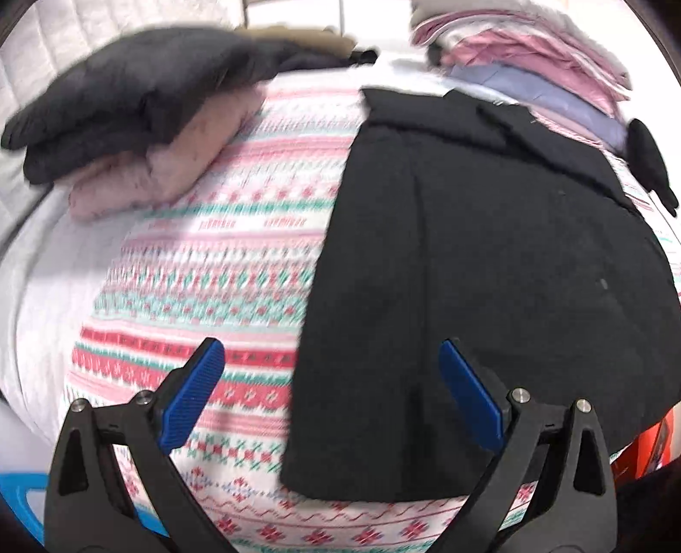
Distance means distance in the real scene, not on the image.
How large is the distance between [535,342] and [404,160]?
0.731 ft

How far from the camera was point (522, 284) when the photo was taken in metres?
0.171

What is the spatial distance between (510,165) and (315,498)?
40.4cm

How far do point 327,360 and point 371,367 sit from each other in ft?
0.082

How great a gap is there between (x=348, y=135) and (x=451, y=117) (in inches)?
6.92

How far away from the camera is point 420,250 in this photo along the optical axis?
0.188 metres

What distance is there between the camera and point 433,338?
0.148 m

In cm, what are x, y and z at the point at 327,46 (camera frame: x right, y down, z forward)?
(-3.2, -71.7, 59.0)

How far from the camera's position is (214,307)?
0.176 m

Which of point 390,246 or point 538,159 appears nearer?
point 390,246

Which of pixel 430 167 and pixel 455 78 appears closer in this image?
pixel 430 167

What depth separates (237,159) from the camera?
0.297 m

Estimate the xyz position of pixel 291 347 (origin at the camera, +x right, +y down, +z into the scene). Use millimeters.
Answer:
(-31, 45, 161)

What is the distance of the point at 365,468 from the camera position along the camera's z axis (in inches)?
4.26

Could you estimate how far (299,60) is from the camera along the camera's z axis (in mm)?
588

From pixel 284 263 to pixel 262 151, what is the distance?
0.638 feet

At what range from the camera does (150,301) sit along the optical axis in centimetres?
17.5

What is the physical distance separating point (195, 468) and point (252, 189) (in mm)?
256

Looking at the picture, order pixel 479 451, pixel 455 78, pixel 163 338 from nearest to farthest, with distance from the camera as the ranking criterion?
1. pixel 479 451
2. pixel 163 338
3. pixel 455 78

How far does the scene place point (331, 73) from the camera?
577 millimetres

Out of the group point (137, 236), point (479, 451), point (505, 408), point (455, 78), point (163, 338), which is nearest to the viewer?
point (505, 408)

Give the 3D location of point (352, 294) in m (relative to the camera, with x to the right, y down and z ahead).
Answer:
(0.007, 0.011, 0.163)

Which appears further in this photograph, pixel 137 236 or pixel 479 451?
pixel 137 236
